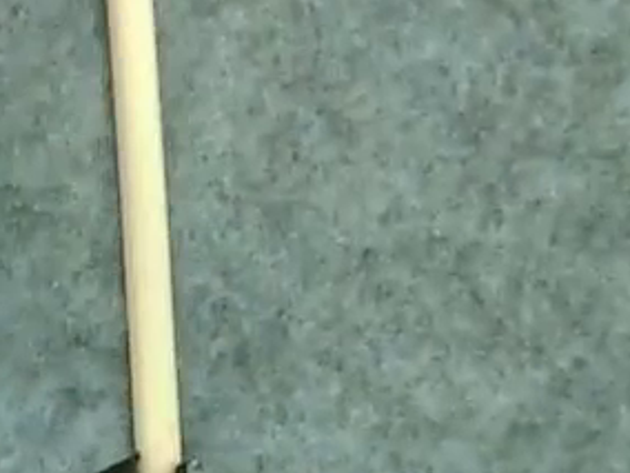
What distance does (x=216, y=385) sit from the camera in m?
0.12

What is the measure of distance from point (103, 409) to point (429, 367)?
39 millimetres

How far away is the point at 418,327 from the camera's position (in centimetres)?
12.2

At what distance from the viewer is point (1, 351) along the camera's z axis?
11.1 cm

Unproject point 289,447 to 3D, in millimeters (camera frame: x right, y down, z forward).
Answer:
(-3, 25, 117)

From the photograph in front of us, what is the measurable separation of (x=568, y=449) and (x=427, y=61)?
0.166 ft

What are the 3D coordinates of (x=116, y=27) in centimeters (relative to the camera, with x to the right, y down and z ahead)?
(-2.4, -2.5, 11.9)

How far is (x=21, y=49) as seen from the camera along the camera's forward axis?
0.12 metres

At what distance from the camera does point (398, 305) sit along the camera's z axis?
4.81 inches

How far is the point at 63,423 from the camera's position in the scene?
0.11 meters

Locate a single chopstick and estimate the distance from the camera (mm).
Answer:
(127, 145), 118 mm

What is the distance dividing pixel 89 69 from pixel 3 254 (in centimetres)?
2.4

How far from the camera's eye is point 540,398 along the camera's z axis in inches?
4.96

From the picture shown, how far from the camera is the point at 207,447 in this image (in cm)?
11.6
